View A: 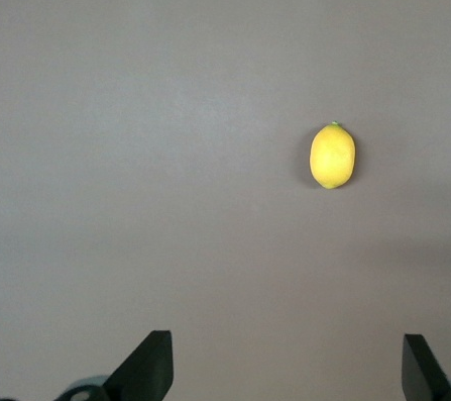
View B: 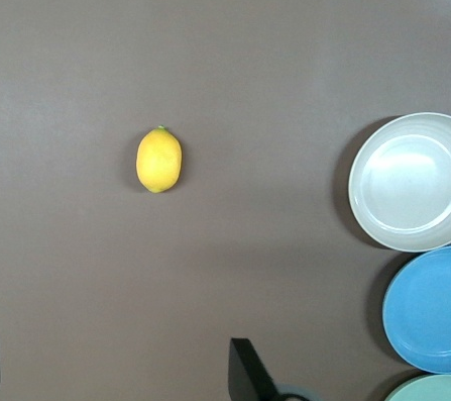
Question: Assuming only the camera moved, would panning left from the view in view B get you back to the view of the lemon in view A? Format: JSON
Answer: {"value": "yes"}

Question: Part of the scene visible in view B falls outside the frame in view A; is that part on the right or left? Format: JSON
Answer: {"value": "right"}

